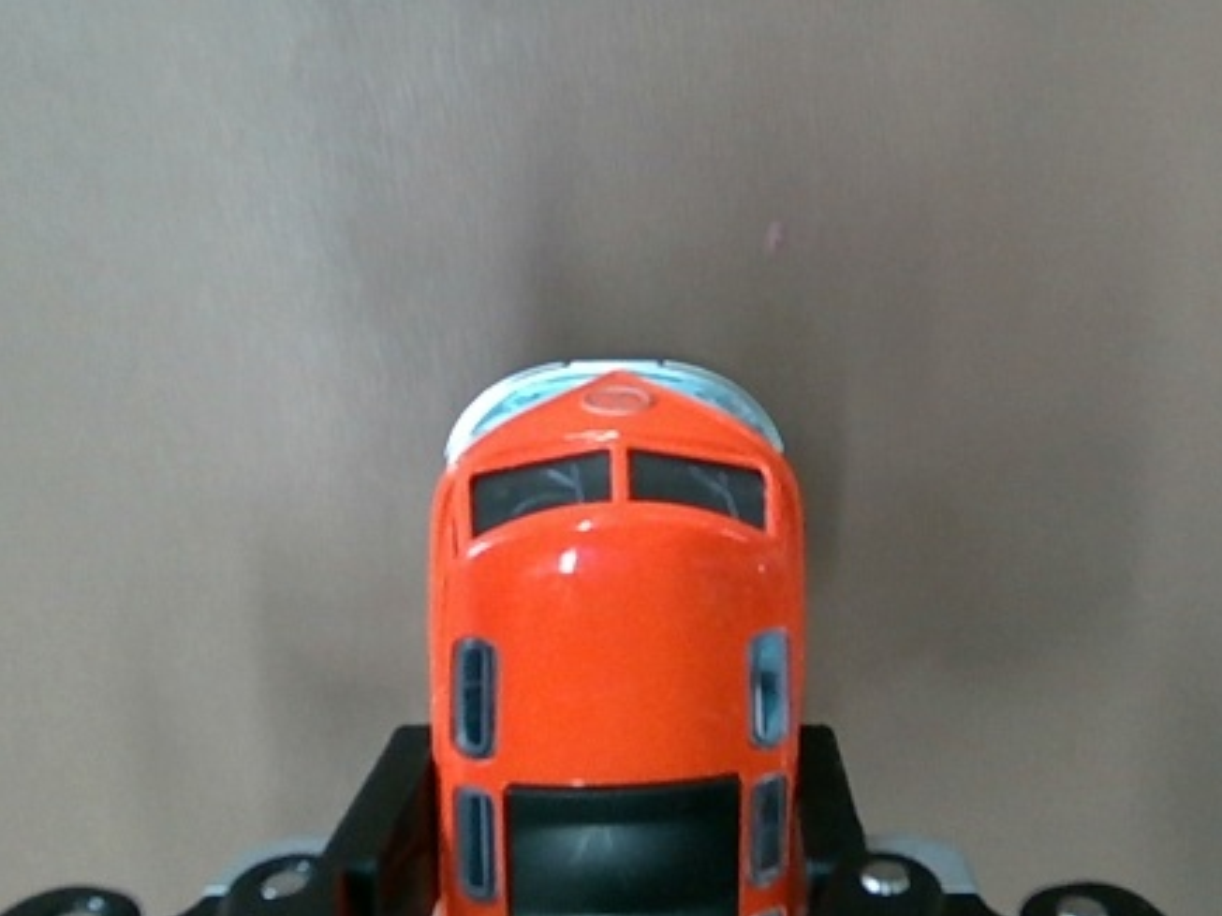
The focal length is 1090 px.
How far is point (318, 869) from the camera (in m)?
0.118
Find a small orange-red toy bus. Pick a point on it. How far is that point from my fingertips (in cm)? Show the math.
Where the fingertips would meet: at (611, 780), depth ≈ 16.4 cm
Small orange-red toy bus: at (619, 509), depth ≈ 12.7 cm
Ahead = object depth - fingertip depth = 12.7 - 16.4 = -3.7 cm
Right of the fingertips ≈ 0.3 cm
Down from the fingertips ≈ -4.6 cm
Distance = √(ahead² + right² + down²) = √((-3.7)² + 0.3² + (-4.6)²) = 5.9 cm
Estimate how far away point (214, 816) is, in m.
0.172
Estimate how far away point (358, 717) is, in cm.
17.2
